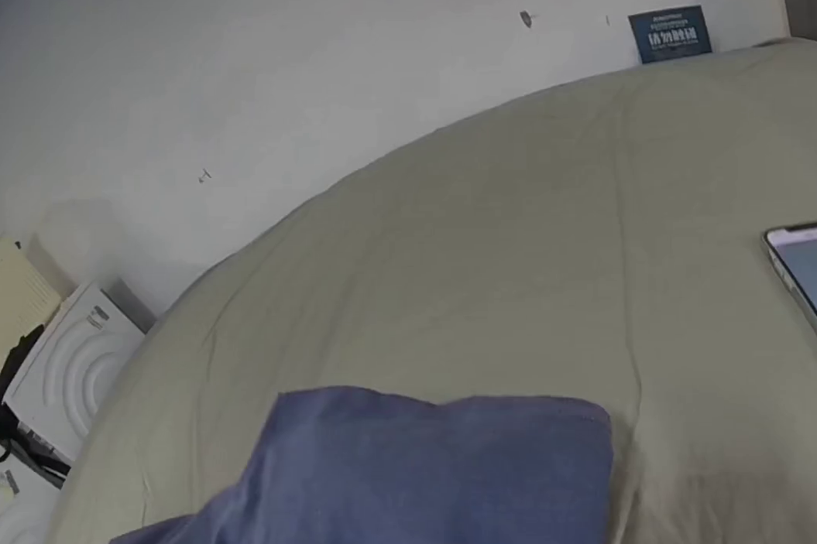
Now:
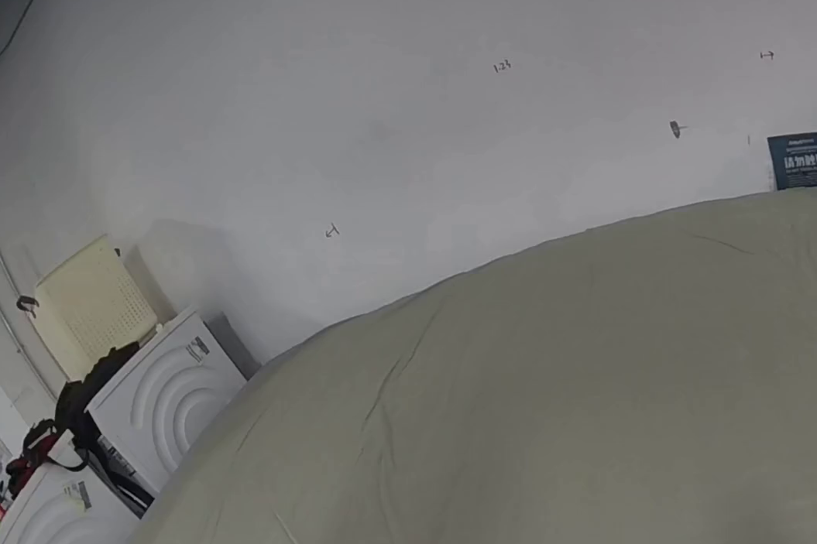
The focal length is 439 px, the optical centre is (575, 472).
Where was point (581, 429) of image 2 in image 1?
[332, 308]
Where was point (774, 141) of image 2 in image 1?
[635, 19]
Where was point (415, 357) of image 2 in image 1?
[253, 278]
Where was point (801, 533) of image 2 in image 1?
[470, 364]
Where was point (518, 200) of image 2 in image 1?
[373, 112]
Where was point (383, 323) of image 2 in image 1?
[246, 254]
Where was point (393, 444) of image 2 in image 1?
[213, 360]
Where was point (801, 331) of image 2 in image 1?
[565, 173]
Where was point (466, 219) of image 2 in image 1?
[325, 139]
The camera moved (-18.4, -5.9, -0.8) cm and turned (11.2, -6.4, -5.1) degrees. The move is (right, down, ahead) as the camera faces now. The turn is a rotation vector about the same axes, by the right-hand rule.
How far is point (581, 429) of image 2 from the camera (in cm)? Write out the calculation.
In image 1: (332, 308)
Lens distortion: too large to triangulate
Depth ≈ 41.9 cm
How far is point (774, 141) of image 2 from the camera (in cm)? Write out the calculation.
In image 1: (635, 19)
Lens distortion: too large to triangulate
Depth ≈ 81.3 cm
